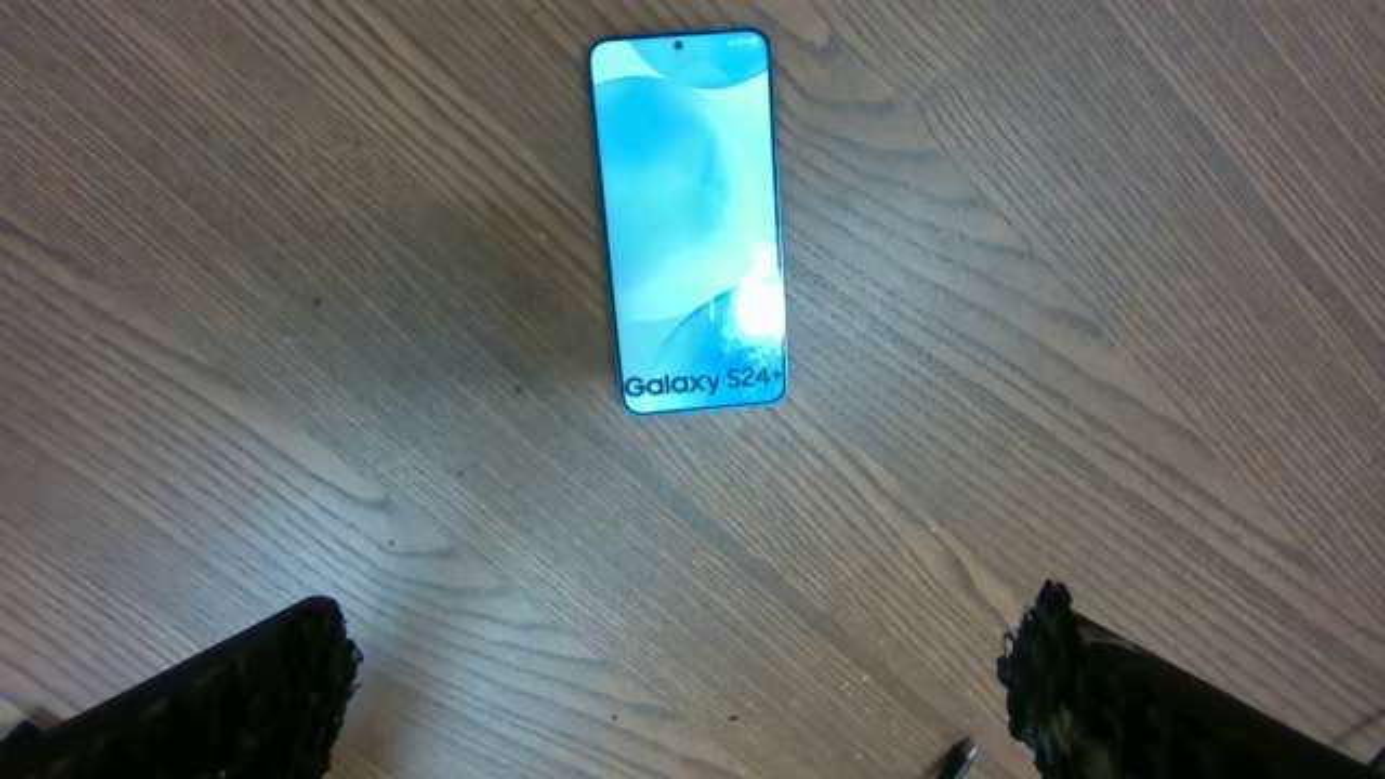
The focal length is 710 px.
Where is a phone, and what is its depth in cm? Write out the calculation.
Position in the image: (680, 85)
Edge pixels: (606, 227), (778, 214)
Apparent span = sqrt((778 - 606)^2 + (227 - 214)^2) = 172 px
Physical span ≈ 7.3 cm
Depth = focal length * physical span / apparent span = 710 * 7.3 / 172 = 30.1 cm
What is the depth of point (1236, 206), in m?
0.321
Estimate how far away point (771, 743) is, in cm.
37.2
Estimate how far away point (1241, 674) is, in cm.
38.2
